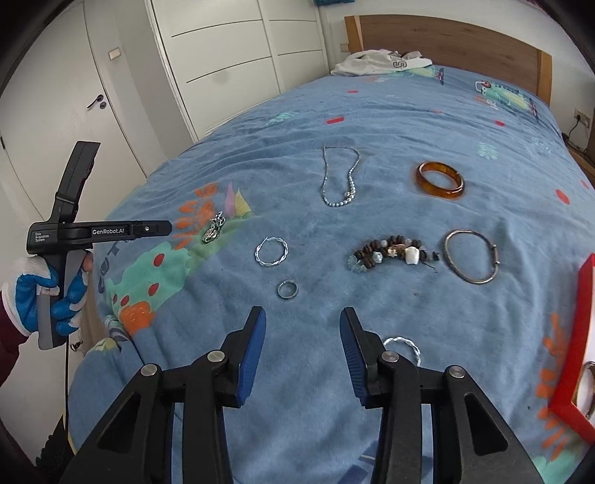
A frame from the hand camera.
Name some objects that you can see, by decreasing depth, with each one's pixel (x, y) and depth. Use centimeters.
silver pendant: [217, 222]; 31.6 cm
silver bead necklace: [349, 196]; 28.6 cm
amber bangle: [427, 186]; 26.7 cm
brown beaded bracelet: [372, 253]; 22.2 cm

